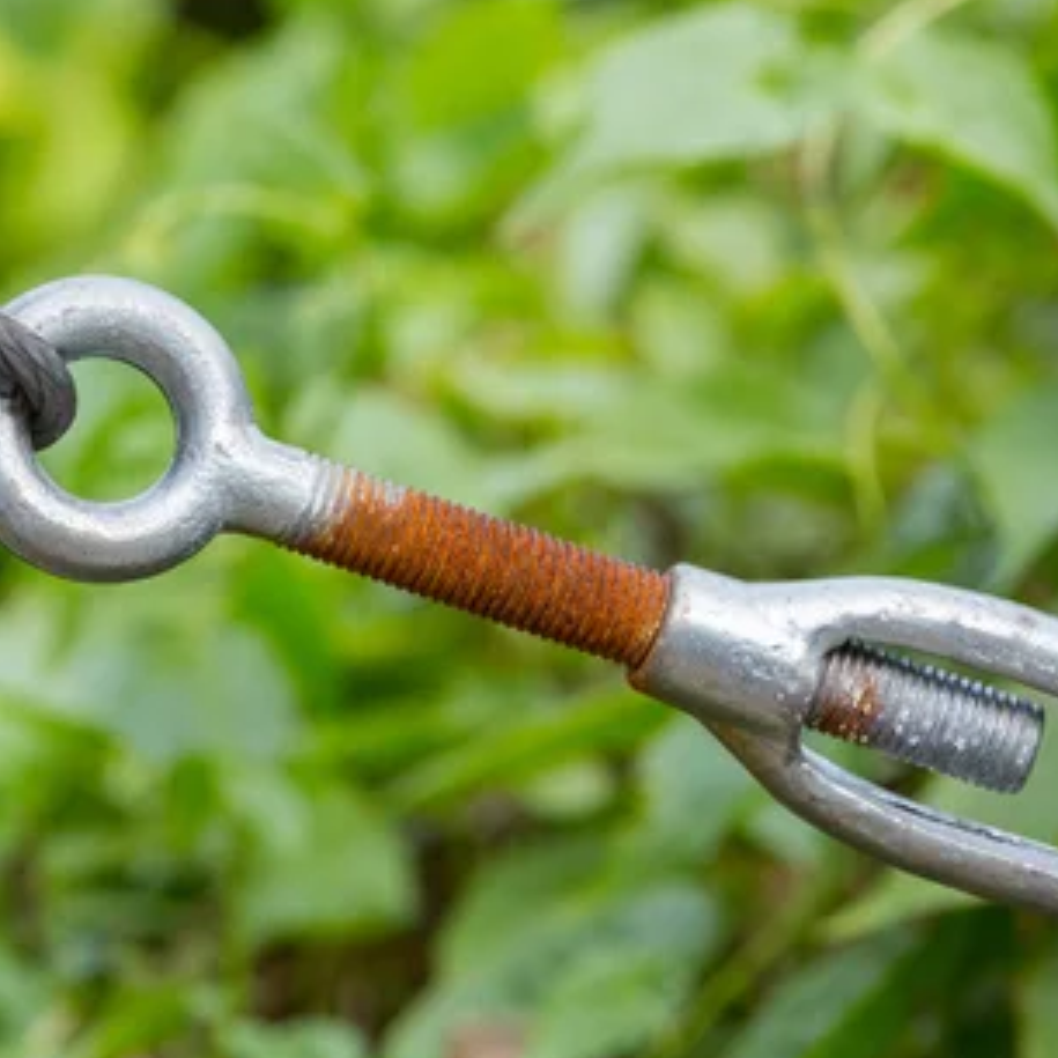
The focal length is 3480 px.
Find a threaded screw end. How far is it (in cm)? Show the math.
Pixel: (927, 716)
Endpoints: (823, 685), (1035, 751)
Span in the image = √((1035 − 823)² + (751 − 685)²) = 222 px
Real span ≈ 2.8 cm
Distance = focal length × real span / span in the image = 3480 × 2.8 / 222 = 43.9 cm
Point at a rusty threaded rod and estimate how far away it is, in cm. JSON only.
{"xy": [400, 535], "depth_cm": 44.1}
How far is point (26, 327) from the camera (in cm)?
43.9
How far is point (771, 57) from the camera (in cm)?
64.2
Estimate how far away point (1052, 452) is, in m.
0.626
